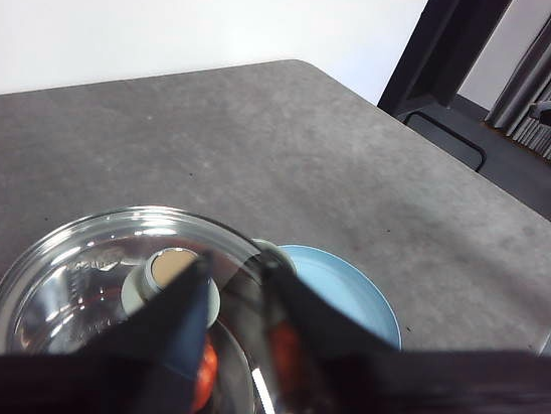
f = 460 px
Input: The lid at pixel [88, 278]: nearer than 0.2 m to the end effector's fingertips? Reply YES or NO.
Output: NO
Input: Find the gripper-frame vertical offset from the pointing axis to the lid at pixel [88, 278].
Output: down by 0.158 m
